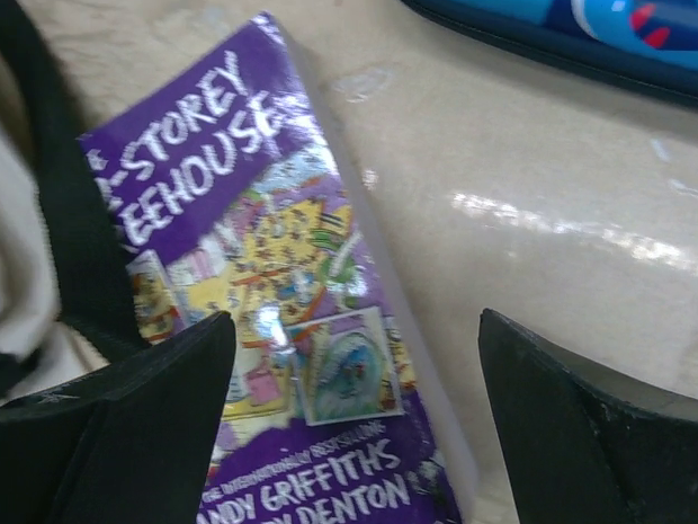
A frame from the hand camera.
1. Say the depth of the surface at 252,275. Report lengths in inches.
about 6.8 in
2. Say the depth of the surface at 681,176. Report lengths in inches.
about 6.1 in
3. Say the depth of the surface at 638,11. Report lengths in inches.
about 4.8 in
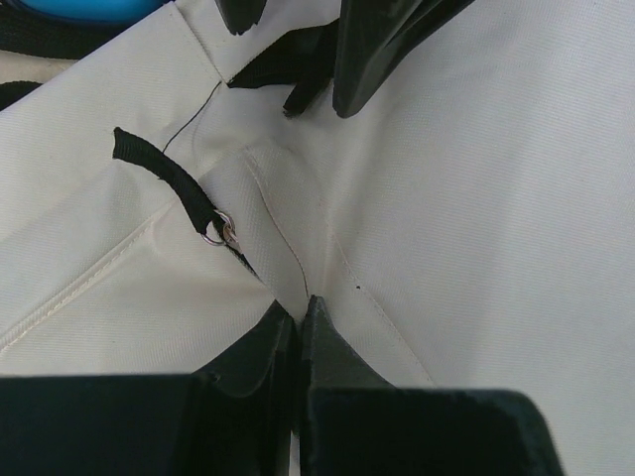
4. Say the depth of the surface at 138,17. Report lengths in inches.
about 7.2 in
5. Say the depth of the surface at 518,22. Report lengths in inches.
about 6.1 in
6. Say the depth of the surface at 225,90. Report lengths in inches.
about 6.5 in
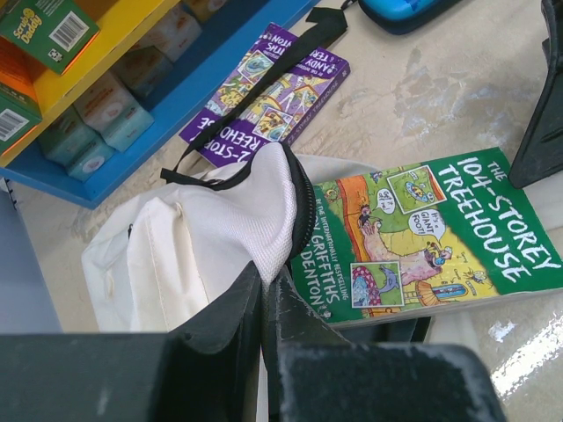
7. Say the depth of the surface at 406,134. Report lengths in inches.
about 14.7 in
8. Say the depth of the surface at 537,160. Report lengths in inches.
about 9.1 in
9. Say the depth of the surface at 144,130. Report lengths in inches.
about 19.4 in
